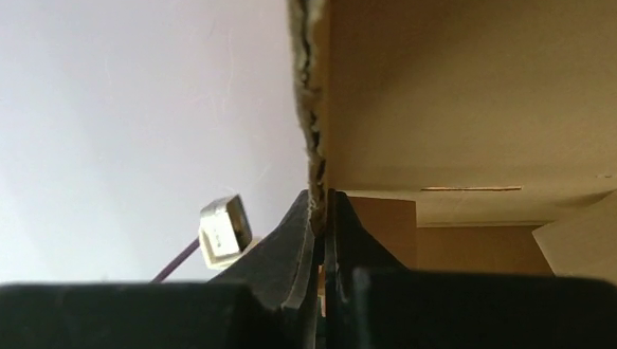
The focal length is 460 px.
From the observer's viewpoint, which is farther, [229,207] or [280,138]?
[280,138]

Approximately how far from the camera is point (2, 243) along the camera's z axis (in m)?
0.659

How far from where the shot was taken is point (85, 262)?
0.687 m

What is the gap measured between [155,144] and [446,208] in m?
0.503

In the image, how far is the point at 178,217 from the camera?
69.9cm

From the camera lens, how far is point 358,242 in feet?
0.315

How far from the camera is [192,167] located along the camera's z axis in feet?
2.252

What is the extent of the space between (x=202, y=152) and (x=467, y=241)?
1.532 ft

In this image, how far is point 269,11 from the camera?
2.153 feet

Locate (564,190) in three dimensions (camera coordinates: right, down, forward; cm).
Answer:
(14.8, 0.9, 25.8)

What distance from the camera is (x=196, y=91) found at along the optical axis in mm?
663

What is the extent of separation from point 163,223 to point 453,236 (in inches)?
19.74

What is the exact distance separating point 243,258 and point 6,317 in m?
0.055

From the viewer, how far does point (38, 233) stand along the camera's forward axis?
66.5 cm

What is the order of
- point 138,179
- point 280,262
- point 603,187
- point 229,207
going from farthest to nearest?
point 138,179 > point 229,207 > point 603,187 > point 280,262

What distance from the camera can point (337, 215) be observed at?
115mm

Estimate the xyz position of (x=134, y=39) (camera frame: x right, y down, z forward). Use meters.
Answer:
(-0.243, -0.190, 0.631)

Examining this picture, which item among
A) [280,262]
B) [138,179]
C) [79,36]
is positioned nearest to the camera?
[280,262]

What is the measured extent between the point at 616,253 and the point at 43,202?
2.238 feet

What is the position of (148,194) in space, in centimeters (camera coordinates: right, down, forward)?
(-23.6, 2.8, 68.3)

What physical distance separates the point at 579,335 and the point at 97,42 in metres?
0.696

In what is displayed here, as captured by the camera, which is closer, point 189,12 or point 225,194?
point 189,12

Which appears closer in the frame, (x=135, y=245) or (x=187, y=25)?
(x=187, y=25)
